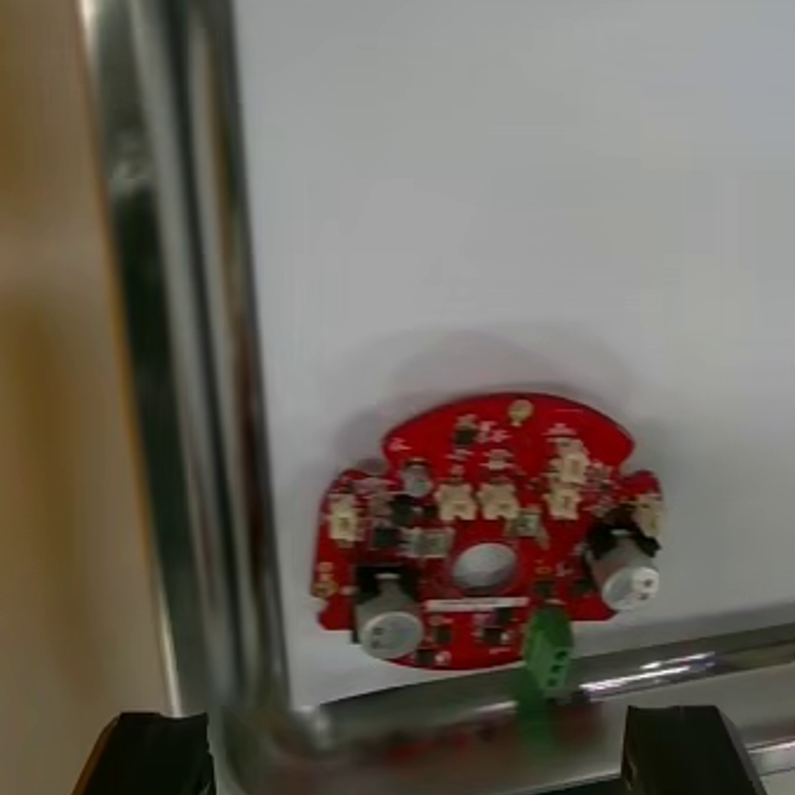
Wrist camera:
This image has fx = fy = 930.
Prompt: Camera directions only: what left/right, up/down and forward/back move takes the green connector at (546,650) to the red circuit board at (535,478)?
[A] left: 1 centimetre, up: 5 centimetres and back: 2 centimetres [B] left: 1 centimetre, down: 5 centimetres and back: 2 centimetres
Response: A

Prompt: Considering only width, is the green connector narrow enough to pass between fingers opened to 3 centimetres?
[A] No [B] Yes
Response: B

